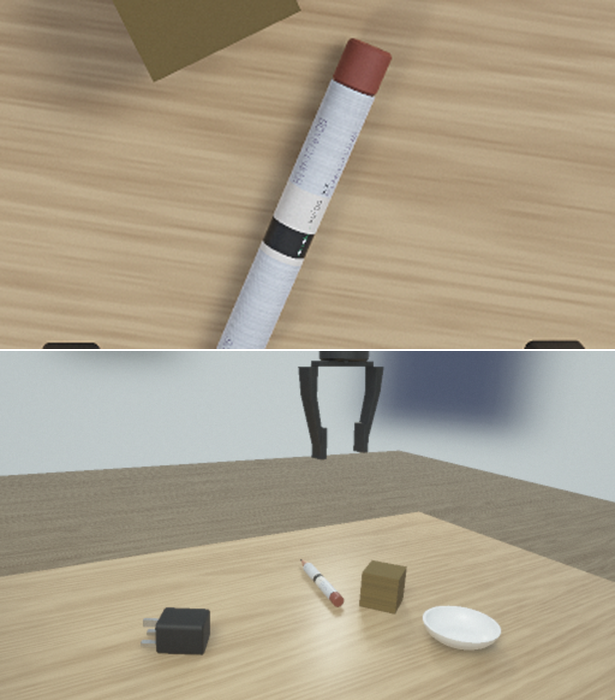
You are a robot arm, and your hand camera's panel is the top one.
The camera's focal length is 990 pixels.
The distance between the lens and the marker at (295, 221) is 12.3 in.
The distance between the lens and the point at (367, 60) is 11.9 in.
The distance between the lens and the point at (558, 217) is 12.9 in.
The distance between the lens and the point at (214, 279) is 13.0 in.
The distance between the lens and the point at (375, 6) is 12.3 in.
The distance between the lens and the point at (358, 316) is 13.2 in.
